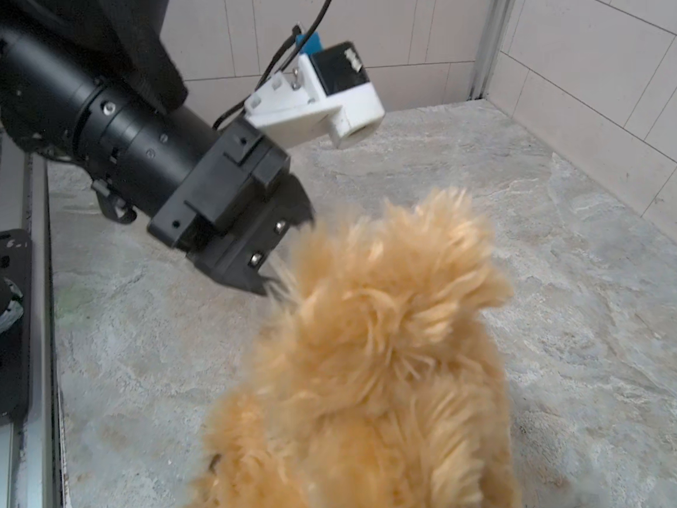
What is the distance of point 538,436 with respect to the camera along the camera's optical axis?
307mm

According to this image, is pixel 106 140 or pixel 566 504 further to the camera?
pixel 566 504

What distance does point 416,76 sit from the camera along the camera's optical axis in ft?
2.47

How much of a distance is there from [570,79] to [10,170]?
0.78 meters

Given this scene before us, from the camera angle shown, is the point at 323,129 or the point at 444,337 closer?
the point at 444,337

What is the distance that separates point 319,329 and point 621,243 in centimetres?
55.4

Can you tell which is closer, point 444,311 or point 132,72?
point 444,311

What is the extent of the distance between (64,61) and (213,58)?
455 millimetres

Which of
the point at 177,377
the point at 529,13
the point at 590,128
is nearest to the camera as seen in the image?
the point at 177,377

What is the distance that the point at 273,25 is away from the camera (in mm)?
620

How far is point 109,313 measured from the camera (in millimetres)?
386

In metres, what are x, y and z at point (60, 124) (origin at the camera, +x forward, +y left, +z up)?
(0.207, 0.126, 0.055)

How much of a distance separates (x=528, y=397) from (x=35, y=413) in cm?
39.4

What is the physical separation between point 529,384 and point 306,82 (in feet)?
0.99

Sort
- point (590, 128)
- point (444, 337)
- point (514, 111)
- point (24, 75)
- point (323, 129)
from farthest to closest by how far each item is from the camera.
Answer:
1. point (514, 111)
2. point (590, 128)
3. point (323, 129)
4. point (24, 75)
5. point (444, 337)

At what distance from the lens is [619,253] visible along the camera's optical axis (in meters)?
0.47

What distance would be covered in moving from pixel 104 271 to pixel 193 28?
34.3cm

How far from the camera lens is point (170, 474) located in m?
0.29

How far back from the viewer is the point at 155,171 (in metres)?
0.20

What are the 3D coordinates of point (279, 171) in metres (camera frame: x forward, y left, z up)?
(0.197, 0.027, 0.036)

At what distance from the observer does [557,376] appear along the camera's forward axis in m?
0.35

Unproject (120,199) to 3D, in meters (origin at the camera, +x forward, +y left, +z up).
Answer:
(0.223, 0.110, 0.025)

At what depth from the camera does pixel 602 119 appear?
587mm
